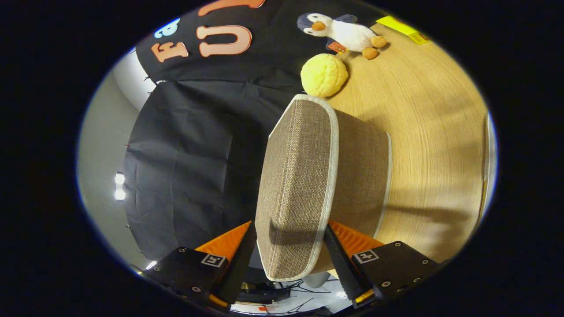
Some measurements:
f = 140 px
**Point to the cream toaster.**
Not found

**Point to a yellow ball.**
(324, 75)

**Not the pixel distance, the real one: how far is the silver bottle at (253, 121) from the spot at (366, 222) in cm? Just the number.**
No silver bottle visible

**Give the depth of the spot at (246, 168) relative to the camera. Use cm. Just the number.**
92.4

